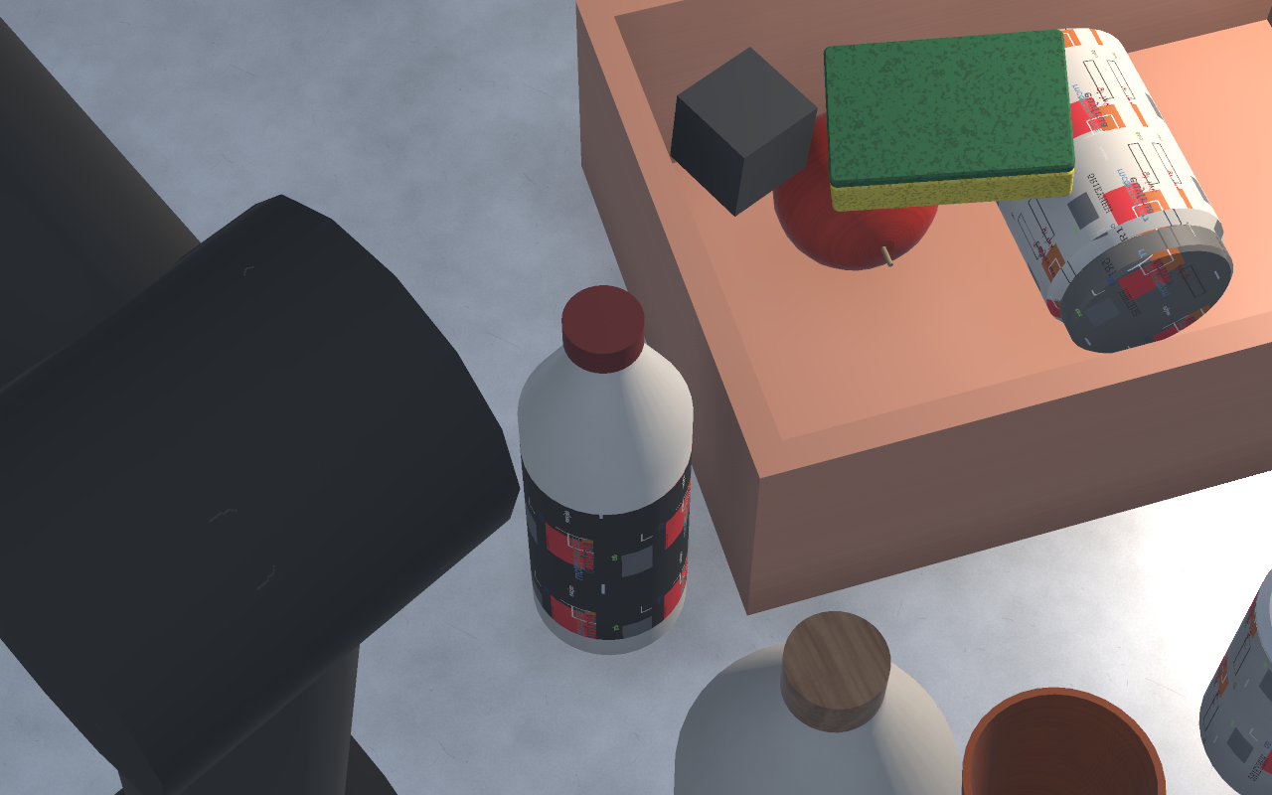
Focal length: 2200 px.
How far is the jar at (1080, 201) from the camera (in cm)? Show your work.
Physical size ≈ 8.4 cm
Endpoints: (1014, 238), (1179, 147)
Size in the image = √((1179 - 1014)² + (238 - 147)²) = 188 px
Depth = focal length · physical size / size in the image = 2200 · 8.4 / 188 = 98.3 cm
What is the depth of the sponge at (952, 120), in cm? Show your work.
Physical size ≈ 10.5 cm
Endpoints: (827, 130), (1070, 112)
Size in the image = √((1070 - 827)² + (130 - 112)²) = 244 px
Depth = focal length · physical size / size in the image = 2200 · 10.5 / 244 = 94.7 cm
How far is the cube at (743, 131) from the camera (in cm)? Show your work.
Physical size ≈ 6.3 cm
Endpoints: (693, 84), (791, 176)
Size in the image = √((791 - 693)² + (176 - 84)²) = 134 px
Depth = focal length · physical size / size in the image = 2200 · 6.3 / 134 = 103.4 cm
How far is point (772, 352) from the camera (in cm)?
103.4
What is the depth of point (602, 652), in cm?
95.2
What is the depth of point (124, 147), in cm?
110.3
